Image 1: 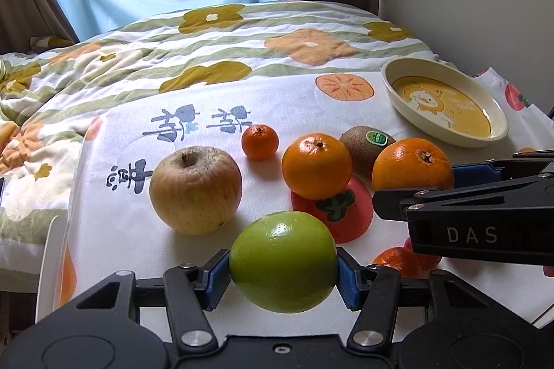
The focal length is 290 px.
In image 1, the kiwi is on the right.
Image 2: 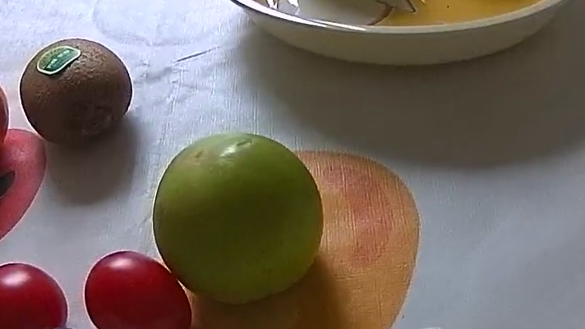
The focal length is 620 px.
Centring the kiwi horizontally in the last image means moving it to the right.
